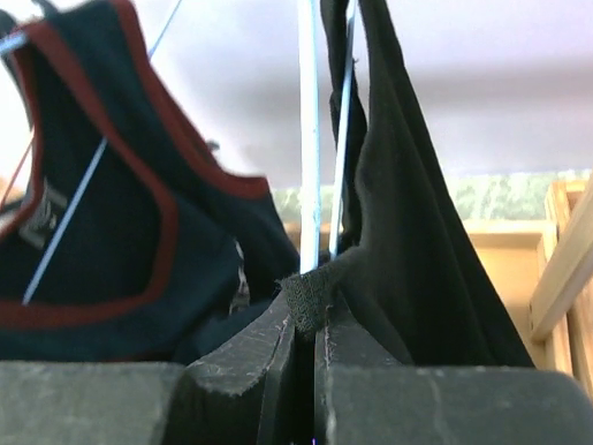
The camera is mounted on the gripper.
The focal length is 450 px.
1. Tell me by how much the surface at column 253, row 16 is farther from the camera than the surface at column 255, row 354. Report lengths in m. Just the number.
0.399
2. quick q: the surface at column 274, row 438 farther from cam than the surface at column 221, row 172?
No.
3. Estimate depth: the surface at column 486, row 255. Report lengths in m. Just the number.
0.592
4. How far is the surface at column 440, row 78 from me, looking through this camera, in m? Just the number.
0.521
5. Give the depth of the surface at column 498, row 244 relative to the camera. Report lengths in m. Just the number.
0.583
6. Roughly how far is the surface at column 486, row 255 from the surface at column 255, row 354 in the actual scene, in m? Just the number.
0.573
